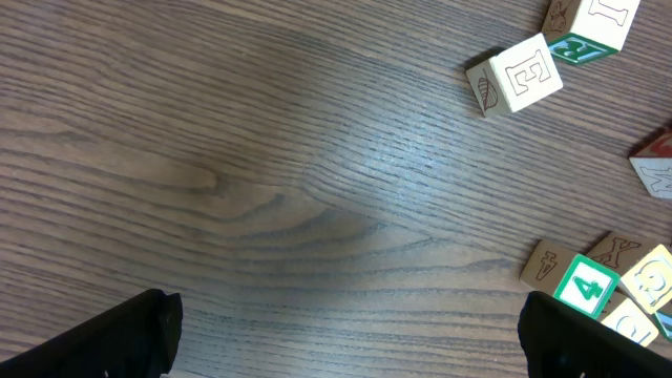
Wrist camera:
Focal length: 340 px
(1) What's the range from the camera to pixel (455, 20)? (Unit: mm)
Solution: 197 mm
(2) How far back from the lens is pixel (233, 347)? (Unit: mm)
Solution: 206 mm
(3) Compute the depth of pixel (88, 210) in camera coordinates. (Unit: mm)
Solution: 193 mm
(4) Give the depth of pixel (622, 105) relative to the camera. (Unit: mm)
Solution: 209 mm
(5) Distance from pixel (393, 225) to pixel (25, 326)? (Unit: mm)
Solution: 222 mm
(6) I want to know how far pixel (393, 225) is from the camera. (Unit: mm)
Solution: 206 mm
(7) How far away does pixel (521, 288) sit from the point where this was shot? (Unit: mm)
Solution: 216 mm
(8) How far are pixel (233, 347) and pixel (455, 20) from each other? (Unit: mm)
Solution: 235 mm
